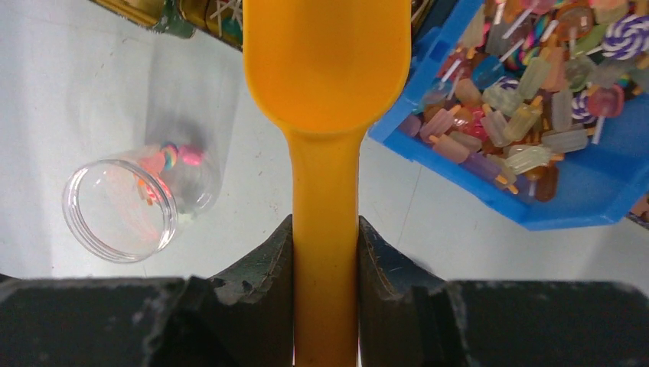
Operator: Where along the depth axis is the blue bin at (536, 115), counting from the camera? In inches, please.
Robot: 9.2
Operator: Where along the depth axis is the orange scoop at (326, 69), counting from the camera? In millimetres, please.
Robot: 104
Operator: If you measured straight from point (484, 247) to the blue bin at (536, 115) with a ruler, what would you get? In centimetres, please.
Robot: 14.5
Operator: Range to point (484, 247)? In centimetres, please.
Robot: 32.6
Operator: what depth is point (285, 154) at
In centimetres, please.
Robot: 32.1
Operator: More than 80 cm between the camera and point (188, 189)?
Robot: No.
